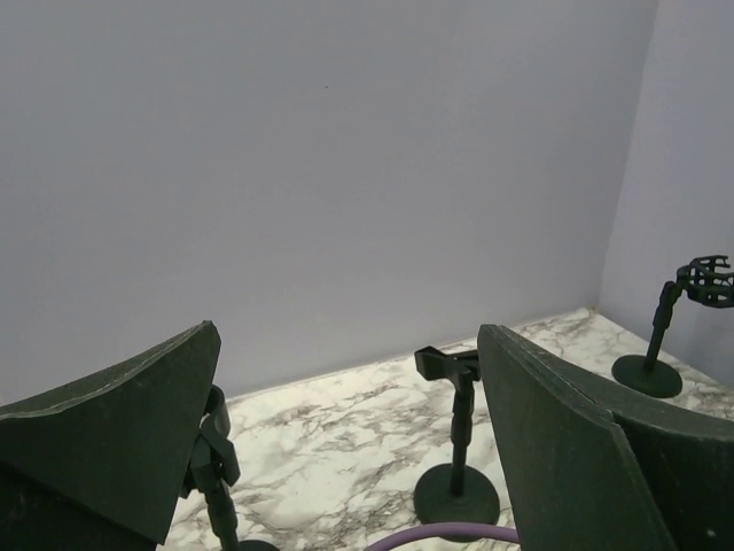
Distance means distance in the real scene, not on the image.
The straight-line distance between point (278,468) and point (679,255) is 82cm.
From the lens, point (109,530) is about 9cm away.
Between point (528,449) and point (607,150), the greater distance from the camera belongs to point (607,150).
Depth-wise, point (679,255) exceeds point (147,409) by 75cm.
The z-distance from the camera to point (278,468) is 64cm.
Measured point to point, point (148,327) and point (147,409) are 66cm apart.
